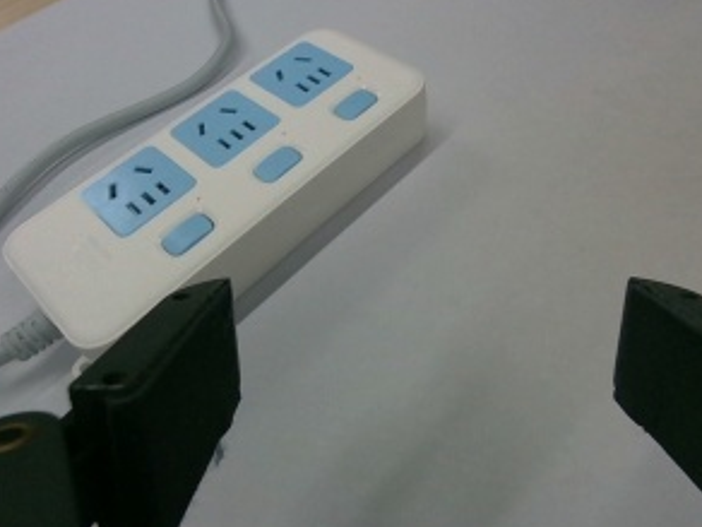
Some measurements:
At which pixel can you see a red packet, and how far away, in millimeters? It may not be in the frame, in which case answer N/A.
N/A
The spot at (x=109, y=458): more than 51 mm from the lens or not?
Yes.
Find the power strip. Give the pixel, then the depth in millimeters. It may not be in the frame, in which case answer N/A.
(x=219, y=176), 200 mm
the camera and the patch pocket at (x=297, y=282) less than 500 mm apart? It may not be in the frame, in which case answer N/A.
N/A
